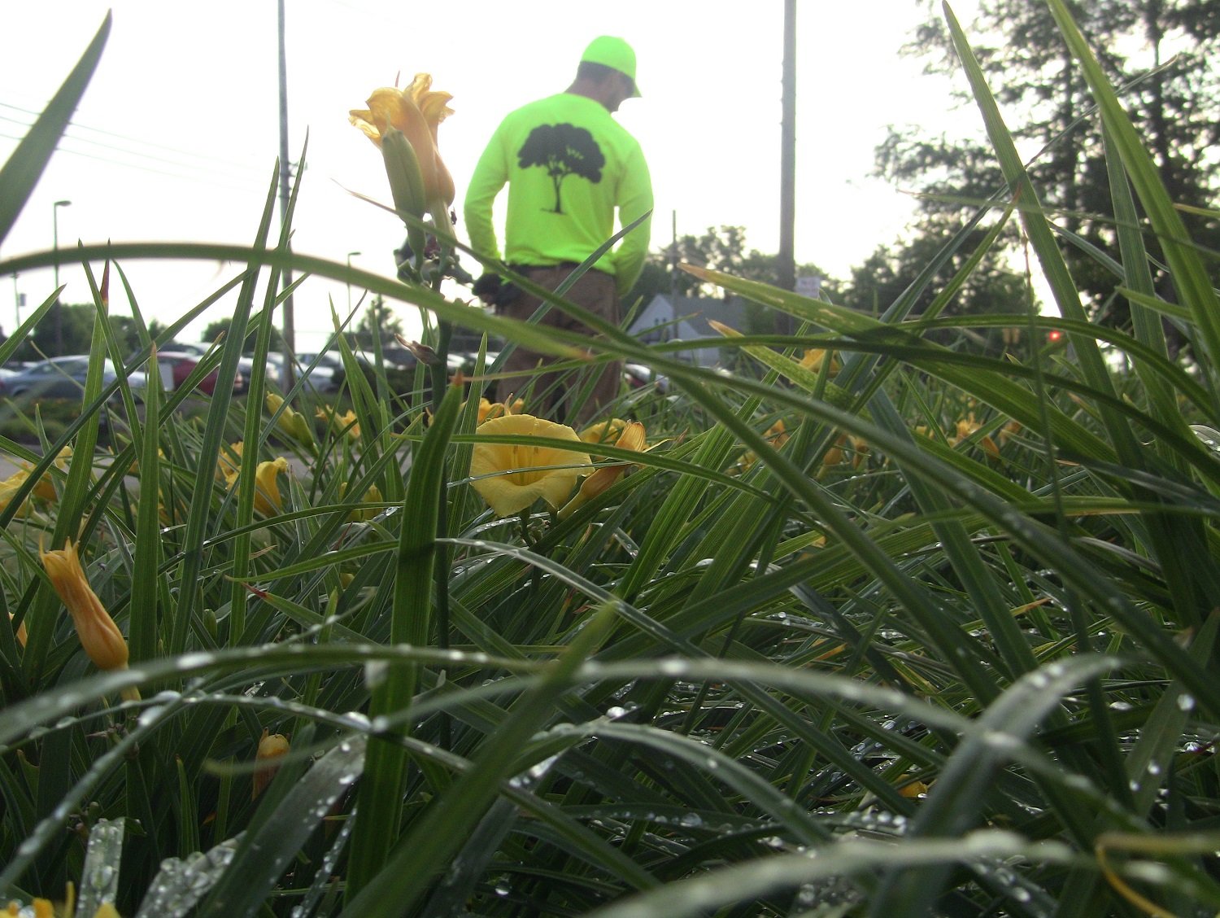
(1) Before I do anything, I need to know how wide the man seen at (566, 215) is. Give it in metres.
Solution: 0.60
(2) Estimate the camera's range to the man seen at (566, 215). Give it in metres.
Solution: 4.97
